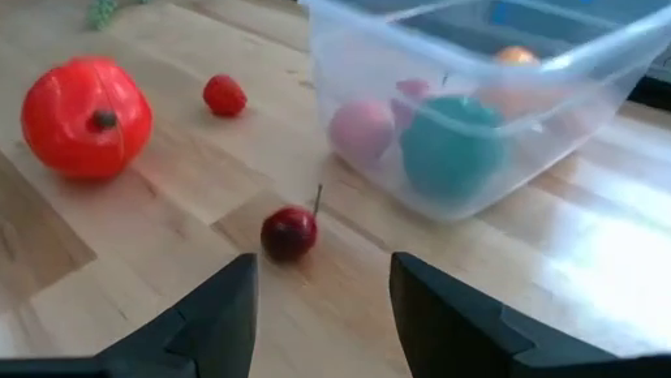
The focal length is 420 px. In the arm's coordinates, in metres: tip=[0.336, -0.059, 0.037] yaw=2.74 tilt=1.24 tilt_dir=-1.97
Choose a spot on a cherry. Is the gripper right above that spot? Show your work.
Cherry: pixel (288, 228)
Where the gripper would land: (324, 371)
Error right in the picture ≈ -0.012 m
Error up in the picture ≈ 0.049 m
Picture right, in the arm's axes = (cos(yaw), sin(yaw)) = (cos(2.74), sin(2.74)) = (-0.920, 0.391)
Picture up, in the arm's axes = (-sin(yaw), cos(yaw)) = (-0.391, -0.920)
Move = error right × picture right + error up × picture up = -0.012 × (-0.920, 0.391) + 0.049 × (-0.391, -0.920) = (-0.008, -0.050) m
Target = tip + move = (0.336, -0.059) + (-0.008, -0.050) = (0.328, -0.109) m
Distance to move = √((-0.008)² + (-0.050)²) = 0.051 m
Lined up (within 0.02 m)? 0.051 ≥ 0.02, so no
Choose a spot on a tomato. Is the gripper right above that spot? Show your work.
Tomato: pixel (86, 112)
Where the gripper would land: (324, 371)
Error right in the picture ≈ -0.102 m
Error up in the picture ≈ 0.098 m
Picture right, in the arm's axes = (cos(yaw), sin(yaw)) = (cos(2.74), sin(2.74)) = (-0.920, 0.391)
Picture up, in the arm's axes = (-sin(yaw), cos(yaw)) = (-0.391, -0.920)
Move = error right × picture right + error up × picture up = -0.102 × (-0.920, 0.391) + 0.098 × (-0.391, -0.920) = (0.056, -0.130) m
Target = tip + move = (0.336, -0.059) + (0.056, -0.130) = (0.392, -0.189) m
Distance to move = √(0.056² + (-0.130)²) = 0.142 m
Lined up (within 0.02 m)? 0.142 ≥ 0.02, so no
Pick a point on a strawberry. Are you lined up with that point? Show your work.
Strawberry: pixel (224, 98)
Where the gripper would land: (324, 371)
Error right in the picture ≈ -0.052 m
Error up in the picture ≈ 0.165 m
Picture right, in the arm's axes = (cos(yaw), sin(yaw)) = (cos(2.74), sin(2.74)) = (-0.920, 0.391)
Picture up, in the arm's axes = (-sin(yaw), cos(yaw)) = (-0.391, -0.920)
Move = error right × picture right + error up × picture up = -0.052 × (-0.920, 0.391) + 0.165 × (-0.391, -0.920) = (-0.017, -0.172) m
Target = tip + move = (0.336, -0.059) + (-0.017, -0.172) = (0.319, -0.231) m
Distance to move = √((-0.017)² + (-0.172)²) = 0.173 m
Lined up (within 0.02 m)? 0.173 ≥ 0.02, so no
